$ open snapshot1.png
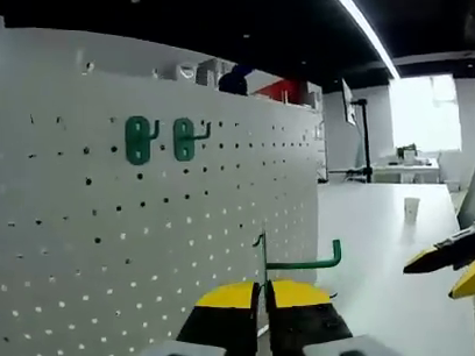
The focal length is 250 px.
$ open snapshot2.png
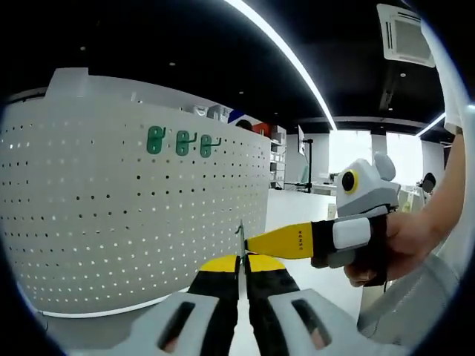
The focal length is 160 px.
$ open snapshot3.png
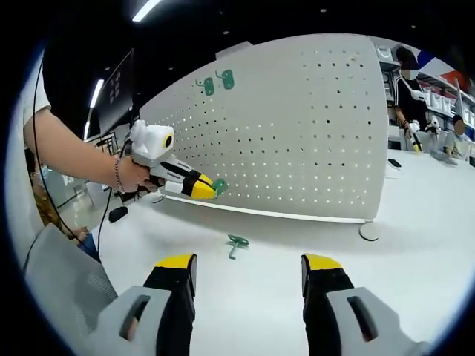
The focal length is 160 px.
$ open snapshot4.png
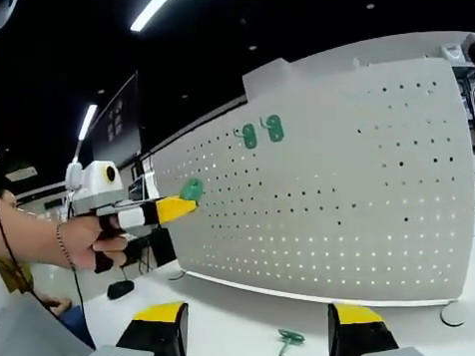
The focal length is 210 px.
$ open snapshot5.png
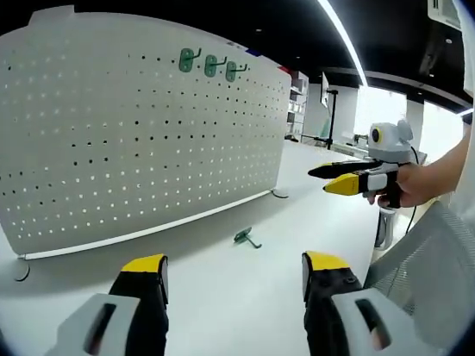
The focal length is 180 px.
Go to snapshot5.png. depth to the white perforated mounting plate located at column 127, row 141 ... 0.8 feet
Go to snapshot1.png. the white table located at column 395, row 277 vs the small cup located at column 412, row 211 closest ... the white table
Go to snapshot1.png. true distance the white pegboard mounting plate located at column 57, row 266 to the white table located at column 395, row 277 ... 2.0 feet
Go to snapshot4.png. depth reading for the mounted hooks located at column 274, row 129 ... 1.1 feet
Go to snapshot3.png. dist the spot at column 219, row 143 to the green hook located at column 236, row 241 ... 0.7 feet
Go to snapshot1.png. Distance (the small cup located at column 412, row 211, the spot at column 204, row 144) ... 3.0 feet
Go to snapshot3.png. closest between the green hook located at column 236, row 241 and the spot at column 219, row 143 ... the green hook located at column 236, row 241
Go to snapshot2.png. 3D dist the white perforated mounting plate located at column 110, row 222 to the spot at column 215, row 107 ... 10.0 feet
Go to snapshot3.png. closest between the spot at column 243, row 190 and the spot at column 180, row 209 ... the spot at column 243, row 190
